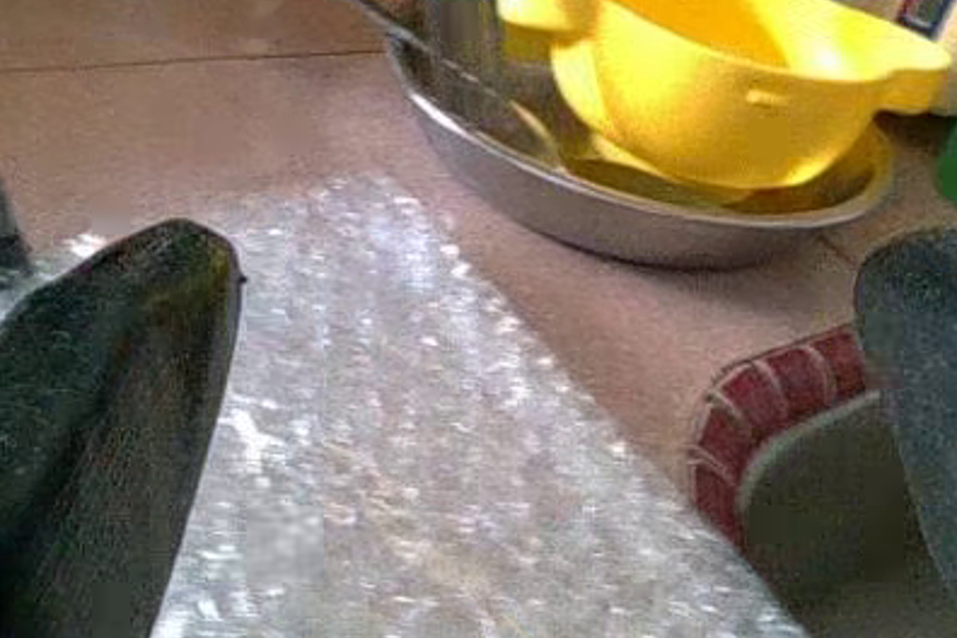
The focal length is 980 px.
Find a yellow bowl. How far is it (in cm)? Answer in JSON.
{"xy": [711, 66], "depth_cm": 25.9}
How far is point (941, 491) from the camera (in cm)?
8.5
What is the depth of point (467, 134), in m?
0.263
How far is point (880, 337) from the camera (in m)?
0.095
